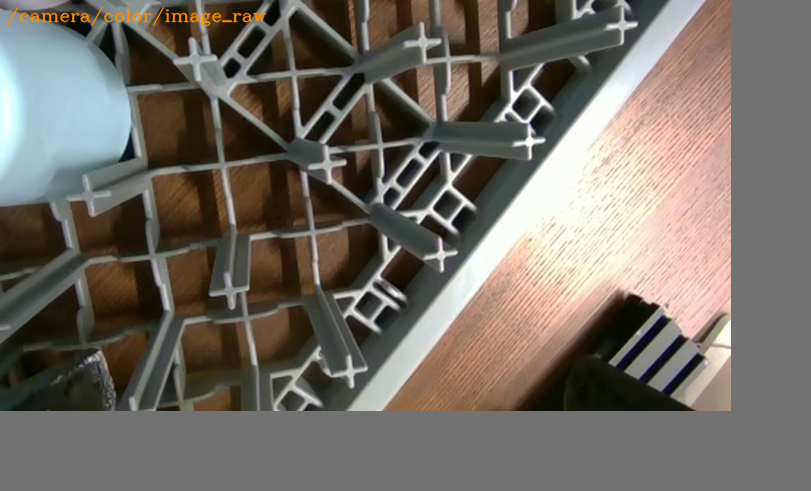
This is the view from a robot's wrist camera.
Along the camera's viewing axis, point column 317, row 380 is 26 centimeters out.
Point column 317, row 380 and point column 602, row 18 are 22 centimeters apart.
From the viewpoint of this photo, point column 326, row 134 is 23 centimeters away.
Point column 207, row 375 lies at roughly 25 centimeters from the camera.
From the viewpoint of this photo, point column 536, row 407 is 31 centimeters away.
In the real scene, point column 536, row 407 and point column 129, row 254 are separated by 26 centimeters, point to point.
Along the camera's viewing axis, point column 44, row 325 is 22 centimeters out.
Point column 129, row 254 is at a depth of 22 centimeters.
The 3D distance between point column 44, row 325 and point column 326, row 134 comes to 17 centimeters.
